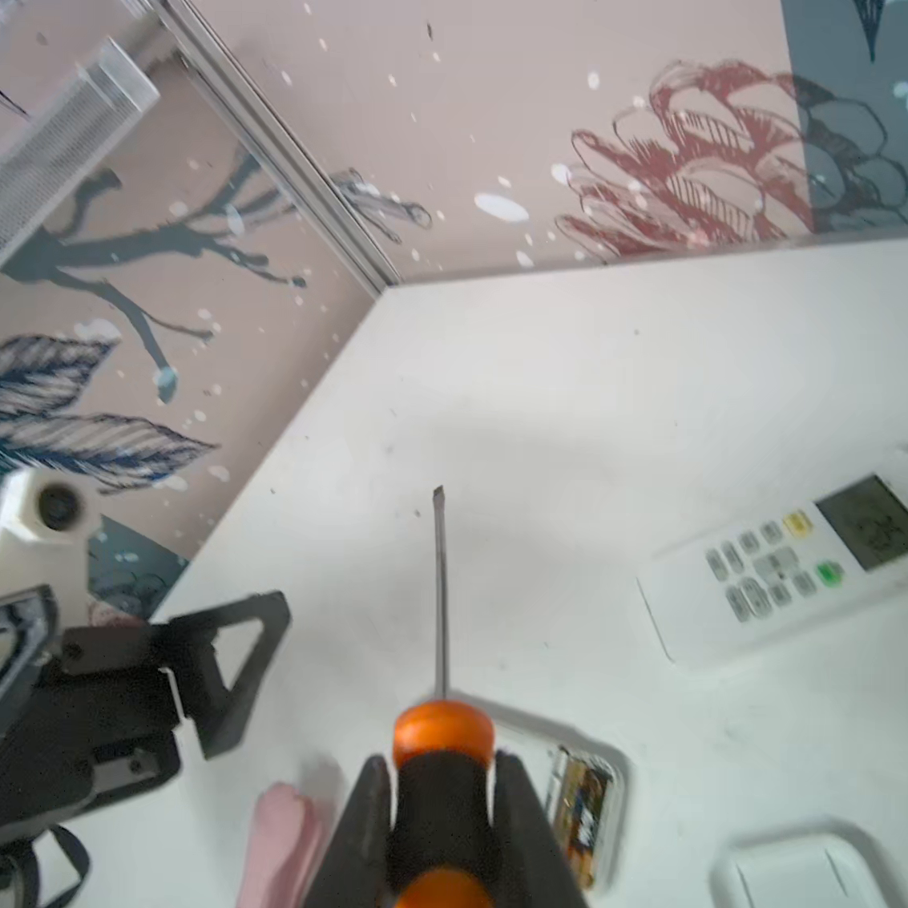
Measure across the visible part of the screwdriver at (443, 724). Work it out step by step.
True size ≈ 1.7 cm
Edges: (395, 724), (492, 724)
Size in the image = 492 - 395 = 97 px
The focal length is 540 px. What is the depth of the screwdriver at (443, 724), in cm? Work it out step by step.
Depth = focal length * true size / size in the image = 540 * 1.7 / 97 = 9.5 cm
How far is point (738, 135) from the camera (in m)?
0.367
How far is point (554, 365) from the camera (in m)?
0.445
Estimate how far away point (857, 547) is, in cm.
23.3
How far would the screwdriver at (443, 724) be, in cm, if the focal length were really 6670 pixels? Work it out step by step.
Depth = focal length * true size / size in the image = 6670 * 1.7 / 97 = 116.9 cm
